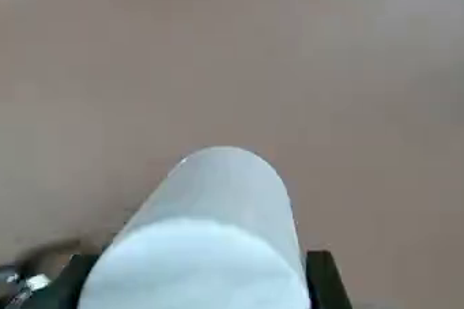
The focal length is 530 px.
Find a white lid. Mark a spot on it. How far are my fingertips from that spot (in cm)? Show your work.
Where the fingertips would meet: pixel (205, 267), depth ≈ 15.6 cm
White lid: pixel (199, 291), depth ≈ 11.8 cm
Ahead = object depth - fingertip depth = 11.8 - 15.6 = -3.8 cm
Right of the fingertips ≈ 0.1 cm
Down from the fingertips ≈ -0.8 cm
Distance = √(ahead² + right² + down²) = √((-3.8)² + 0.1² + (-0.8)²) = 3.9 cm
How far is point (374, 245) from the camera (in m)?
0.500
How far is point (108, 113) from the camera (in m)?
0.527
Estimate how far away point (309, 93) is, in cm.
50.7
